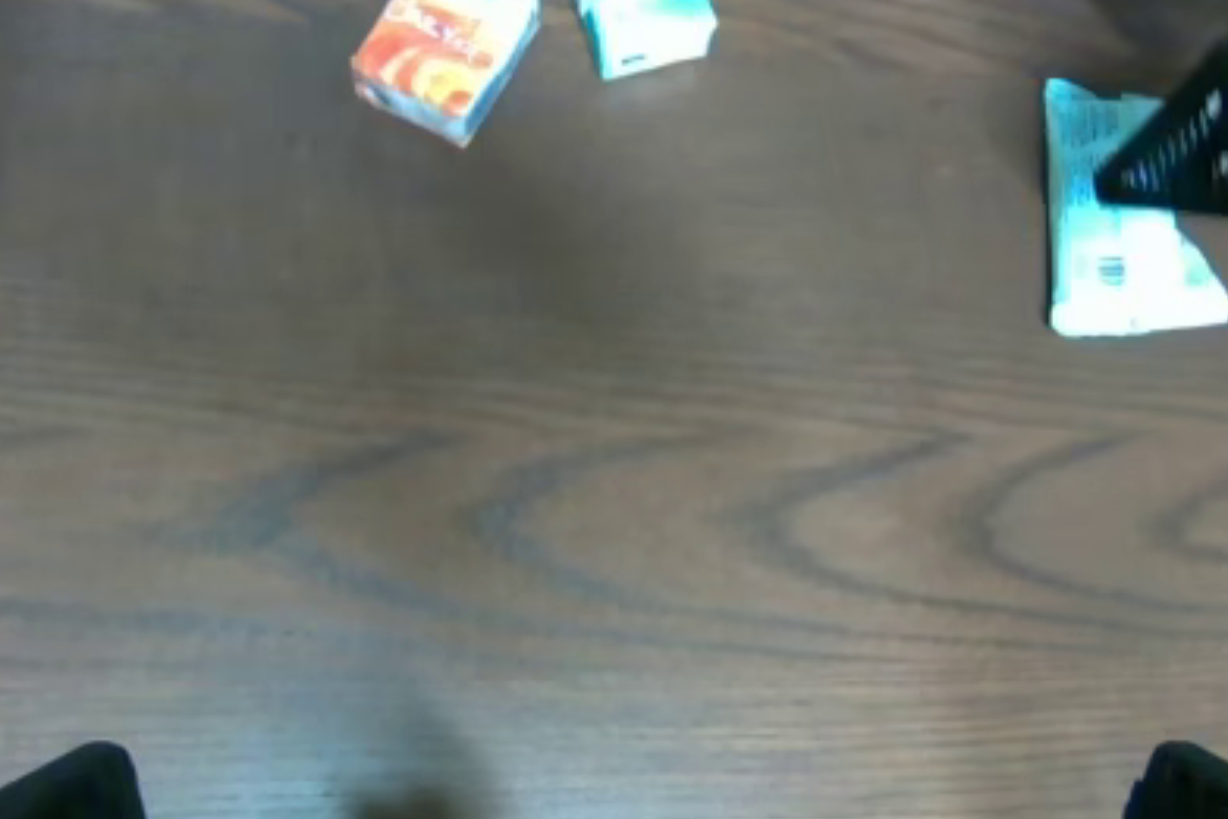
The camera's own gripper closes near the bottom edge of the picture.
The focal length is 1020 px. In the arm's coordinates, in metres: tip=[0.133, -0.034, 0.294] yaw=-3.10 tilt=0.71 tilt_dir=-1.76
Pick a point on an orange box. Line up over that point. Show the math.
Orange box: at (453, 29)
Going straight down, the gripper lands at: (465, 716)
Gap right in the image ≈ -0.019 m
Gap up in the image ≈ 0.273 m
Image right, in the arm's axes = (cos(yaw), sin(yaw)) = (cos(-3.10), sin(-3.10)) = (-0.999, -0.042)
Image up, in the arm's axes = (-sin(yaw), cos(yaw)) = (0.042, -0.999)
Move = gap right × image right + gap up × image up = -0.019 × (-0.999, -0.042) + 0.273 × (0.042, -0.999) = (0.030, -0.272) m
New position = tip + move = (0.133, -0.034) + (0.030, -0.272) = (0.163, -0.306) m
Length of the move = √(0.030² + (-0.272)²) = 0.274 m
Lined up to begin with (within 0.02 m)? 0.274 ≥ 0.02, so no
